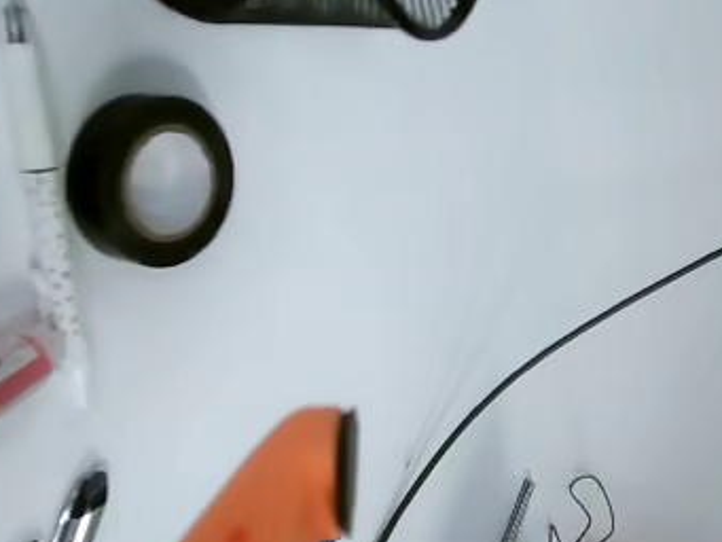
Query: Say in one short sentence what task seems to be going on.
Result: A gripper seems to be moving over a white surface with small stationery items on it, though it isn't clear which one it's after.
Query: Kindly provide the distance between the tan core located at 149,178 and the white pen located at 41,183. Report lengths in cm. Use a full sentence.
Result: From the tan core located at 149,178 to the white pen located at 41,183 it is 3.6cm.
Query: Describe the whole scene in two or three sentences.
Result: A roll of dark tape lies on a white surface, beside a white pen with a speckled pattern and a partly visible pink and red item. A black mesh object is cut off at the top edge, and a shiny metallic object pokes in at the bottom left. An orange gripper finger with a dark tip reaches in from the bottom, and a black cable curves across the right side near a small spring-like coil and a thin bent wire shape.
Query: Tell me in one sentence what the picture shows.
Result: The picture shows a white surface with a roll of black tape, a pen and other small items, along with a black cable and an orange gripper finger.
